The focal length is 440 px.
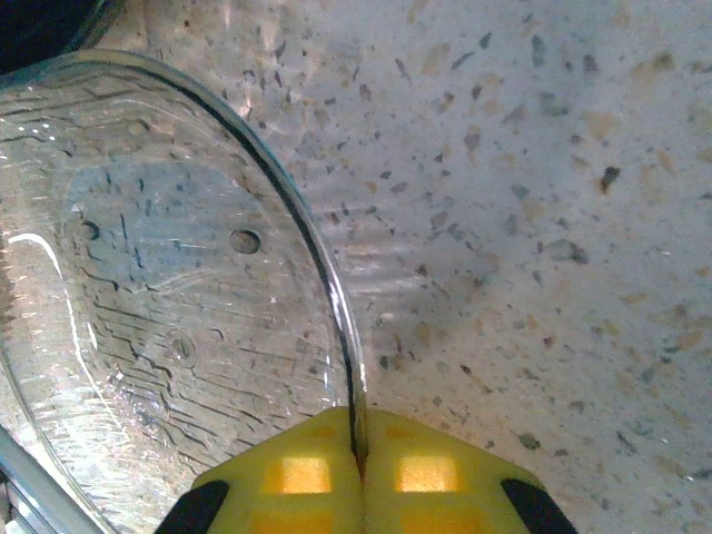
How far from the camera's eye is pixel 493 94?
0.065m

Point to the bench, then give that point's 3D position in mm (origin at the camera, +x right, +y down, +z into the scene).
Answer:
[534,223], at (27, -7, 67)

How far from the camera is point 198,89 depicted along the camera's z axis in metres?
0.093

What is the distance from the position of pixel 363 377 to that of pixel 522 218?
0.047m

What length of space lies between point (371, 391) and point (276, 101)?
6.3 centimetres

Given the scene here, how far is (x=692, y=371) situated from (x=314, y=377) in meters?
0.072

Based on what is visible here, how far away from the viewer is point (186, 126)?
0.098 m

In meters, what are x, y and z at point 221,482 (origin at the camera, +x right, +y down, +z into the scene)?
(-0.020, 0.031, 0.063)

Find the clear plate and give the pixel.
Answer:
(166, 278)

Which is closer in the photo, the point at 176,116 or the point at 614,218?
the point at 614,218

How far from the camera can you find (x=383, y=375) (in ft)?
0.300

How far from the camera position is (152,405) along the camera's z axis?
14.5cm

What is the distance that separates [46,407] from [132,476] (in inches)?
2.10

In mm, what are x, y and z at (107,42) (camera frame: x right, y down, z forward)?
(-59, -54, 102)

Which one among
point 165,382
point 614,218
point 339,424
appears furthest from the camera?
point 165,382

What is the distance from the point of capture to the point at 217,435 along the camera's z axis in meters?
0.131

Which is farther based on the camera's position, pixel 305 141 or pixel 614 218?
pixel 305 141

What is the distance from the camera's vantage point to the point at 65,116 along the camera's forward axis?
0.118m

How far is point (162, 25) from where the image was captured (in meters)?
0.092
